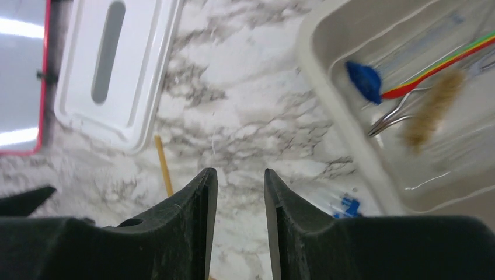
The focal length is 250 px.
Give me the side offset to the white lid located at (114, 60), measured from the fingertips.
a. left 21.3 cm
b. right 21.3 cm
a.
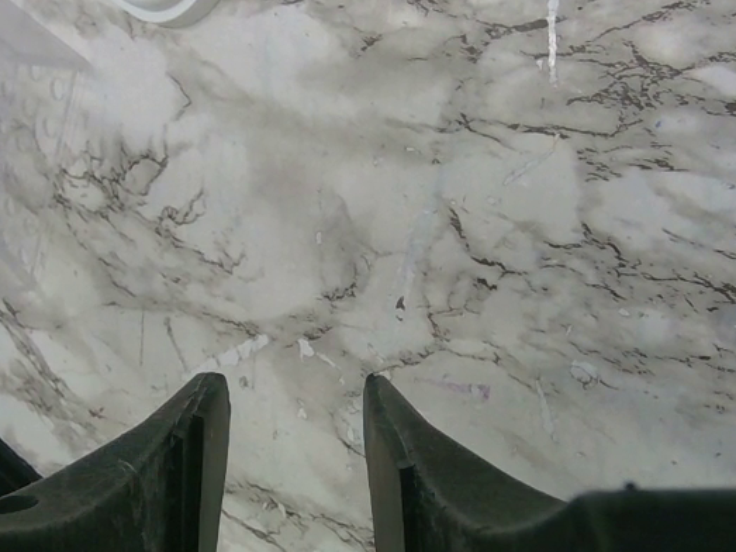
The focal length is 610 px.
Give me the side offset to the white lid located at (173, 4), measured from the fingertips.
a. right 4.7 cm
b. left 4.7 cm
b.
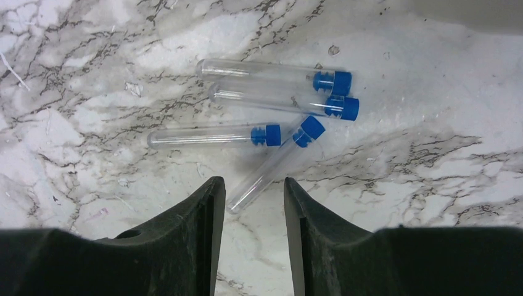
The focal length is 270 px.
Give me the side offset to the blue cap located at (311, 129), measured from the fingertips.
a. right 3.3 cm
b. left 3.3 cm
a.
